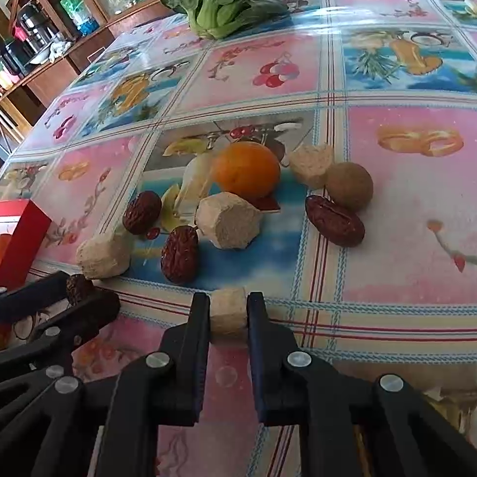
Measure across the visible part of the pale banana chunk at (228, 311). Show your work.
Physical span ≈ 2.0 cm
Opposite edges: (228, 287), (228, 337)
Span in pixels = 337 - 287 = 50 px
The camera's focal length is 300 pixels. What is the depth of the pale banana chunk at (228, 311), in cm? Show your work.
Depth = focal length * physical span / span in pixels = 300 * 2.0 / 50 = 12.0 cm
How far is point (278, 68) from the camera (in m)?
0.237
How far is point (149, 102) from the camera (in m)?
0.288
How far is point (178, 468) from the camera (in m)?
0.097
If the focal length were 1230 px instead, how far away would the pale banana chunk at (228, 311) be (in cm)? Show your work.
Depth = focal length * physical span / span in pixels = 1230 * 2.0 / 50 = 49.2 cm
